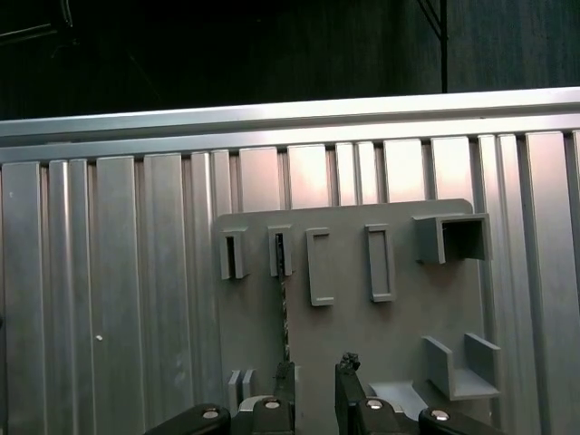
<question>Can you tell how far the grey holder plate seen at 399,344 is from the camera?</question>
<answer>Its depth is about 28.4 cm.</answer>
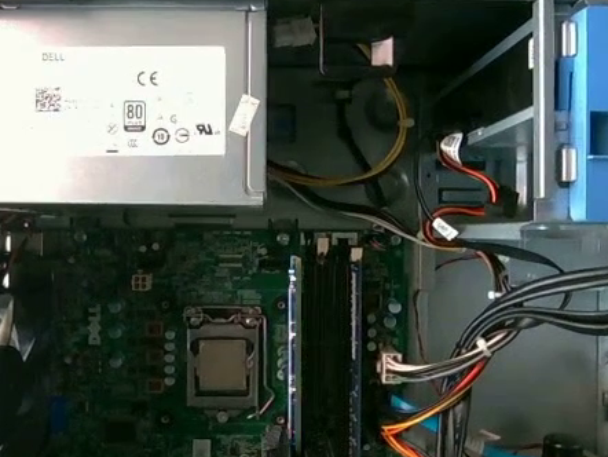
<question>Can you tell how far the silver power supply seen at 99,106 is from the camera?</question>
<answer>Its depth is about 20.8 cm.</answer>
